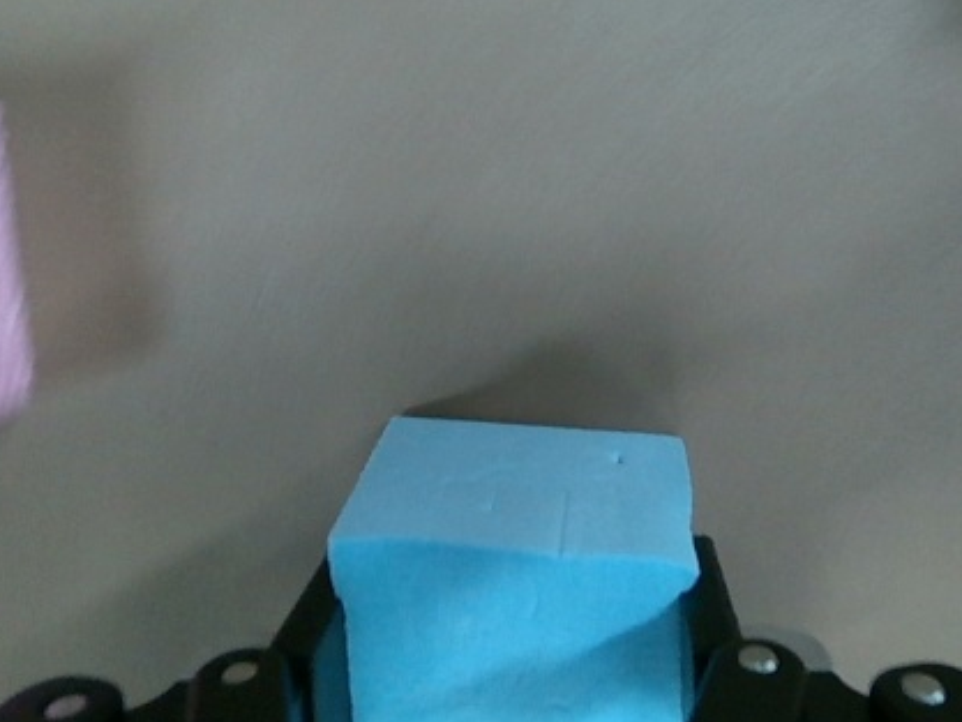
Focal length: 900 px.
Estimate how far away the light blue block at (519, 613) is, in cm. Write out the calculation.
Physical size ≈ 4.9 cm
Endpoints: (348, 610), (680, 616)
Apparent size = √((680 - 348)² + (616 - 610)²) = 332 px
Distance from the camera = focal length · physical size / apparent size = 900 · 4.9 / 332 = 13.3 cm
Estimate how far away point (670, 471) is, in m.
0.163
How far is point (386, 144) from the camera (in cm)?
18.4
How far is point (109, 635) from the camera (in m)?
0.199
